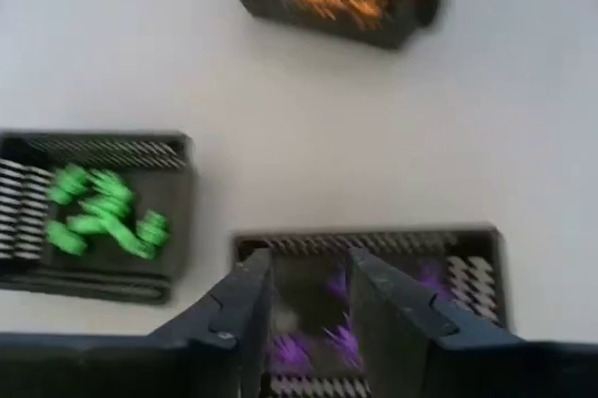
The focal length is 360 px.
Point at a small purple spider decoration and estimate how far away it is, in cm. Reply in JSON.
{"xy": [289, 353], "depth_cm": 24.6}
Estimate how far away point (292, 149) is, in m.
0.279
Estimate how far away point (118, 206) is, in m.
0.278
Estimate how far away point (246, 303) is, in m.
0.071
